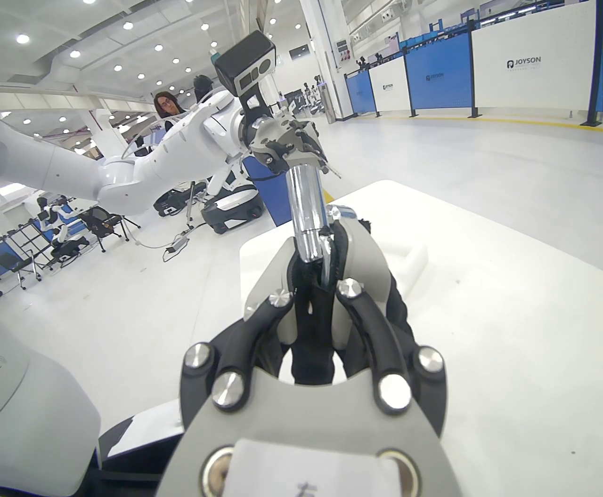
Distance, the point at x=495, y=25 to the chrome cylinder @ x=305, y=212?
Approximately 3.925m.
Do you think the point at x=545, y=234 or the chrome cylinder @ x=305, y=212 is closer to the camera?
The closer one is the chrome cylinder @ x=305, y=212.
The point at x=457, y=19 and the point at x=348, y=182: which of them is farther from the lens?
The point at x=457, y=19, by depth.
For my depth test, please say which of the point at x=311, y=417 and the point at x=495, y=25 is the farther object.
Probably the point at x=495, y=25.
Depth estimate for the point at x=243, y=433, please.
Somewhere near 0.051m.
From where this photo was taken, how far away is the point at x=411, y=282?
It's roughly 0.421m from the lens.
